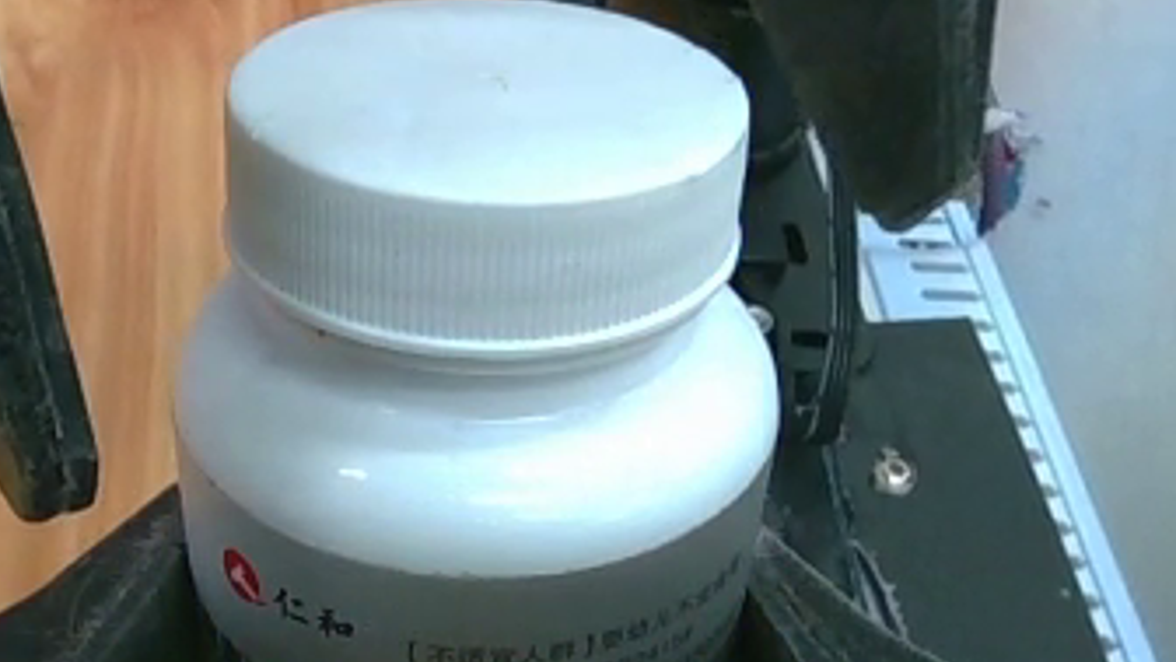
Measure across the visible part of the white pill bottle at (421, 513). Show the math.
Real span ≈ 4.5 cm
Endpoints: (183, 513), (761, 513)
Span in pixels = 761 - 183 = 578 px
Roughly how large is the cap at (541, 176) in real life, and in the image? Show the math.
Real span ≈ 3.5 cm
Endpoints: (229, 176), (740, 176)
Span in pixels = 740 - 229 = 511 px
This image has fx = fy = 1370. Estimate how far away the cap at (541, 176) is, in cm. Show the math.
Depth = focal length × real span / span in pixels = 1370 × 3.5 / 511 = 9.4 cm
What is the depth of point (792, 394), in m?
0.344
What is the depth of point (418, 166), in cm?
8.7
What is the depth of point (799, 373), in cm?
35.0
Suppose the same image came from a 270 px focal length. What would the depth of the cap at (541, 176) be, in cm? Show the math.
Depth = focal length × real span / span in pixels = 270 × 3.5 / 511 = 1.8 cm
